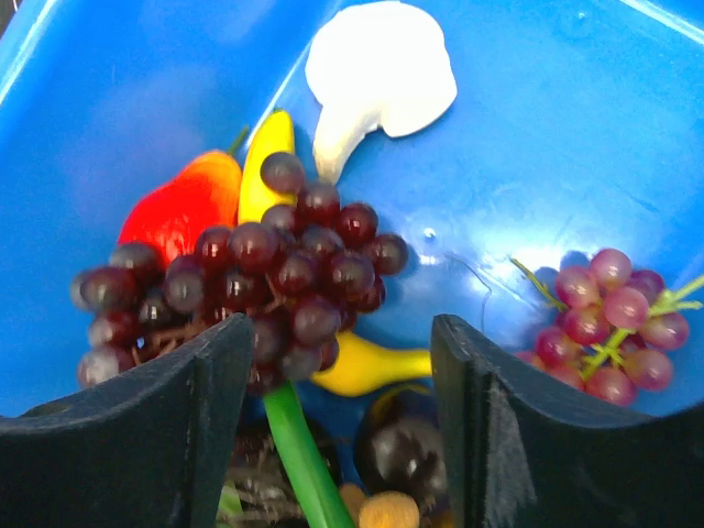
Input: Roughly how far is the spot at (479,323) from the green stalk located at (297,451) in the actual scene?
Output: 114 mm.
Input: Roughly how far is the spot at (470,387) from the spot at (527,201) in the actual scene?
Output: 170 mm.
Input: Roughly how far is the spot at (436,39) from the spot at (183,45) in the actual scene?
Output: 123 mm.
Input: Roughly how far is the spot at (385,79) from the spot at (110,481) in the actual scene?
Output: 225 mm.
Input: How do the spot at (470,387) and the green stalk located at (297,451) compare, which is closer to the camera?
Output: The spot at (470,387).
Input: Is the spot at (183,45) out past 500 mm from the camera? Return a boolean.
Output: False
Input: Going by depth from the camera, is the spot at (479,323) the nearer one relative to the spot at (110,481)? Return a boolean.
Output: False
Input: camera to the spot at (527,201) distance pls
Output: 248 mm.
